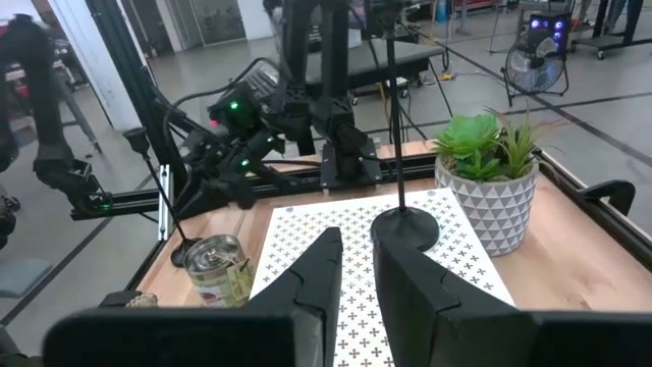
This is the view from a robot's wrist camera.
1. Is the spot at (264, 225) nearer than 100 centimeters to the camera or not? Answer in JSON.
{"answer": true}
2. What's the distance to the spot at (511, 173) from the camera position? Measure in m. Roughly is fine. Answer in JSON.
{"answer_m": 0.43}
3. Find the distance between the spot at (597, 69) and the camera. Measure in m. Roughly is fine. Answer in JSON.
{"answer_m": 3.69}
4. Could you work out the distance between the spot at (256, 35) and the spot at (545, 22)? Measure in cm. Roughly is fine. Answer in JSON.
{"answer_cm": 417}
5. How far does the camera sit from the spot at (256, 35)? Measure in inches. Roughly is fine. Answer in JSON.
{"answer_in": 220}
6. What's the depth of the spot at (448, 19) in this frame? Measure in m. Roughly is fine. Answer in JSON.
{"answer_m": 5.44}
